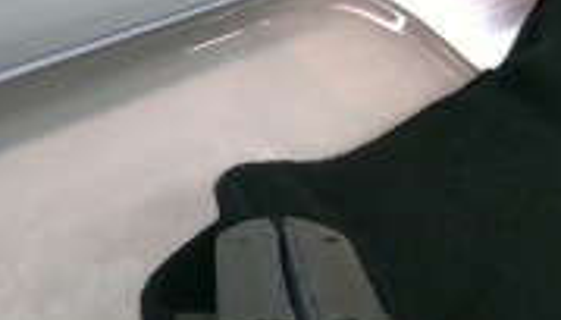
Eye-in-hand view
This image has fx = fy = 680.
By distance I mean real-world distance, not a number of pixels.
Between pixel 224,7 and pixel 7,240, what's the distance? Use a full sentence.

The vector from pixel 224,7 to pixel 7,240 has a length of 10.4 cm.

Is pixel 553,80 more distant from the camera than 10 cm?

yep

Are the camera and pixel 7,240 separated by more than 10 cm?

yep

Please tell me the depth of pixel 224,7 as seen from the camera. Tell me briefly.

Pixel 224,7 has a depth from the camera of 21.7 cm.

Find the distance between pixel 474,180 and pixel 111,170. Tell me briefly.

distance from pixel 474,180 to pixel 111,170 is roughly 9.8 cm

